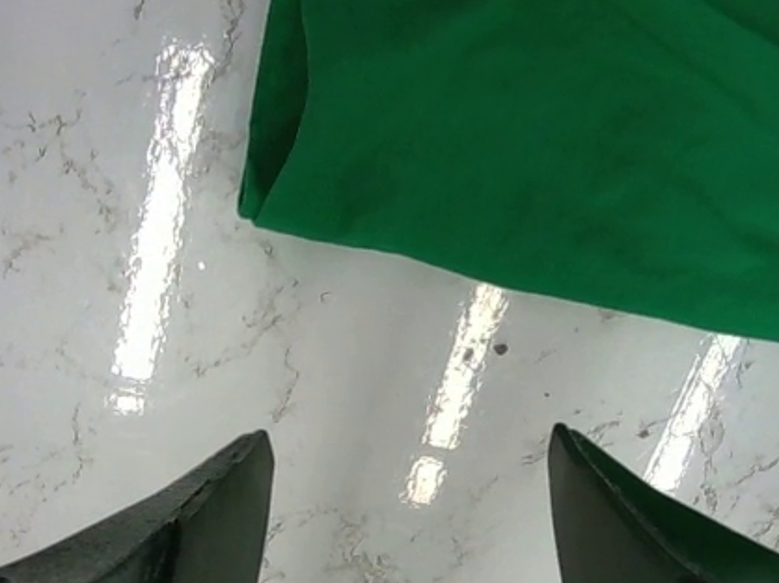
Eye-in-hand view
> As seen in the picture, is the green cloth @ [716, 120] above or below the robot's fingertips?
above
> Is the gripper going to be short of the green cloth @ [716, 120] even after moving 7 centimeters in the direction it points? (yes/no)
yes
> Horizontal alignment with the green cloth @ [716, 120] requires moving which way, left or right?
right
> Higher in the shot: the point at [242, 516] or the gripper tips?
the gripper tips
